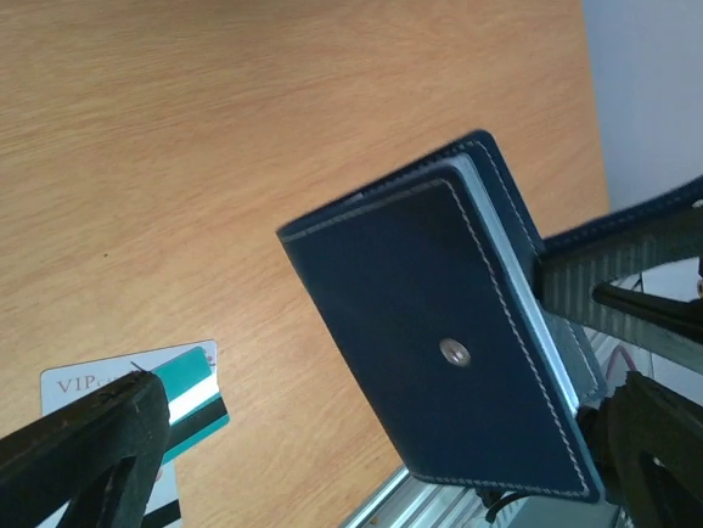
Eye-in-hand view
What is the remaining forward travel for the fingers to reach the card holder seen at (415, 265)?
0.046 metres.

Work out how far left or right the card holder seen at (415, 265) is from the claw.
Right 0.007 metres.

